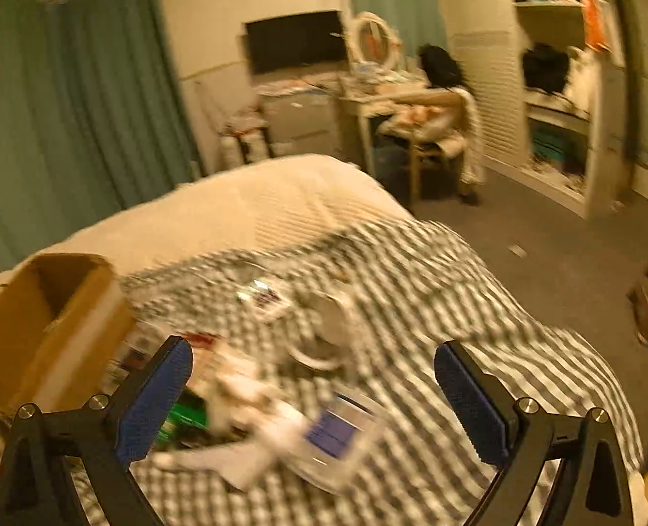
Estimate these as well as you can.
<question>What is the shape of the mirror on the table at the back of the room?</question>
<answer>The mirror is oval.</answer>
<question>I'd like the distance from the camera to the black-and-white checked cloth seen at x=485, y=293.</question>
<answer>around 35 cm</answer>
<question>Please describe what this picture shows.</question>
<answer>A two-jawed gripper is held over a bed with a checked cover, on which a cardboard box and assorted small items lie, with a chair, a mirror, a screen and open shelves in the background.</answer>
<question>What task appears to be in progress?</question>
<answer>Sorting or tidying items on a bed</answer>
